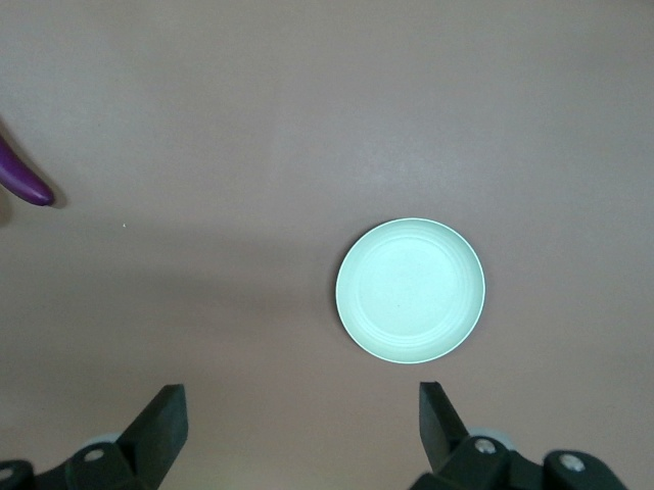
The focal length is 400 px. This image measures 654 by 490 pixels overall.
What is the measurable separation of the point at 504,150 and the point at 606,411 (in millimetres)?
455

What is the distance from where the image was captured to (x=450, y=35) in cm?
56.5

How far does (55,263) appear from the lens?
61.2cm

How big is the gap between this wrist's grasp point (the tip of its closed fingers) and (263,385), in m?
0.507

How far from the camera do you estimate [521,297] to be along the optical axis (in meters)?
0.612

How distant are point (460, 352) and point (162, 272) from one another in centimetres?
48.3

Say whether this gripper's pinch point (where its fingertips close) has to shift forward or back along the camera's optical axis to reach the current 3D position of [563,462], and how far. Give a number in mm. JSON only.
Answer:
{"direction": "back", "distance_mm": 69}

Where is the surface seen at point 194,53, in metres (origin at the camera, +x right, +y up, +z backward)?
(-0.196, 0.281, -0.571)

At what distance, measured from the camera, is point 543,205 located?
0.594 metres

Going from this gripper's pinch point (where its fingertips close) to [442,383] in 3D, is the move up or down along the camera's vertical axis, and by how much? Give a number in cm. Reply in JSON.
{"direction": "down", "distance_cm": 15.9}

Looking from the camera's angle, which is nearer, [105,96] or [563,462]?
[563,462]

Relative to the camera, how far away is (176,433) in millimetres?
140

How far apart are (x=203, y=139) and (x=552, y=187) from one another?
52.7cm

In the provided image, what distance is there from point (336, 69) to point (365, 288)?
1.070 ft

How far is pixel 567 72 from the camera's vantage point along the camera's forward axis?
56.9cm

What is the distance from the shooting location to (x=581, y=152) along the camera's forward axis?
1.915 ft

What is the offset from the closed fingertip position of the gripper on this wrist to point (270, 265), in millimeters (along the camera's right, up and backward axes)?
(-80, 30, -446)

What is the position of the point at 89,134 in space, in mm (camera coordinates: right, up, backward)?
(-359, 169, -587)

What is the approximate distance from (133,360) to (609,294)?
0.759 metres

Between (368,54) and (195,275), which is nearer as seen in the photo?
(368,54)

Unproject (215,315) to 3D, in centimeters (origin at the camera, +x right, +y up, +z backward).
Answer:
(-17.9, -10.9, -62.0)

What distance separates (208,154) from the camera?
58.9cm

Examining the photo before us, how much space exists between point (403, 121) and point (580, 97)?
263mm

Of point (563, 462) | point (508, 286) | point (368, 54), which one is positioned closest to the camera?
point (563, 462)

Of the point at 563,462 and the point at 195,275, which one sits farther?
the point at 195,275

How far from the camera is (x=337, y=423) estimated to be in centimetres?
64.1

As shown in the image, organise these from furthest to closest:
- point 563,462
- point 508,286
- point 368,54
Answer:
1. point 508,286
2. point 368,54
3. point 563,462
